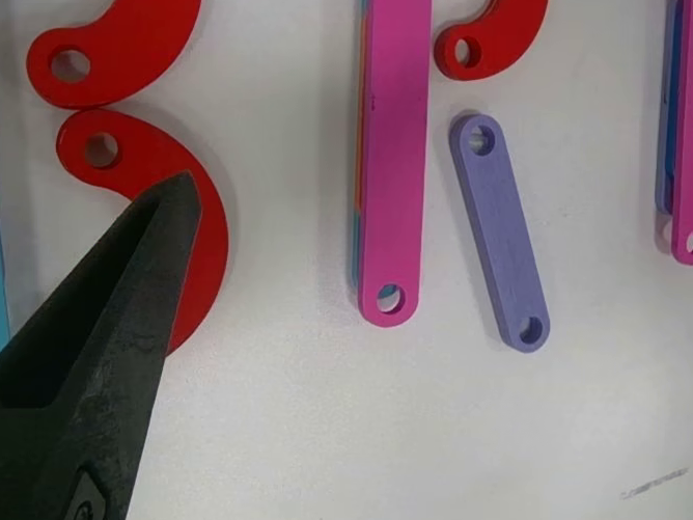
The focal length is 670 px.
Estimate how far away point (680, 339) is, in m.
0.286
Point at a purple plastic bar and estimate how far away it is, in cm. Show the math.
Pixel: (479, 147)
Edges: (471, 116), (530, 351)
Size in pixels = sqrt((530 - 471)^2 + (351 - 116)^2) = 242 px
Real size: about 8.6 cm
Depth = focal length * real size / size in pixels = 670 * 8.6 / 242 = 23.8 cm
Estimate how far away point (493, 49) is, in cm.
22.0
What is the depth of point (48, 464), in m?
0.066
